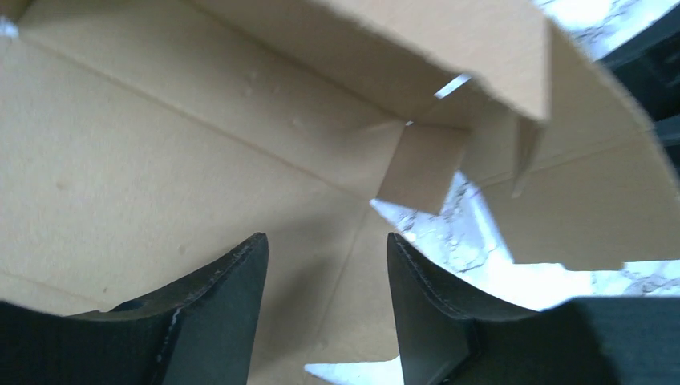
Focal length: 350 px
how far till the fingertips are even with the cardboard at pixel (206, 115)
Around 55 millimetres forward.
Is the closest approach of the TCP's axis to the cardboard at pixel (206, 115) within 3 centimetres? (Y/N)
N.
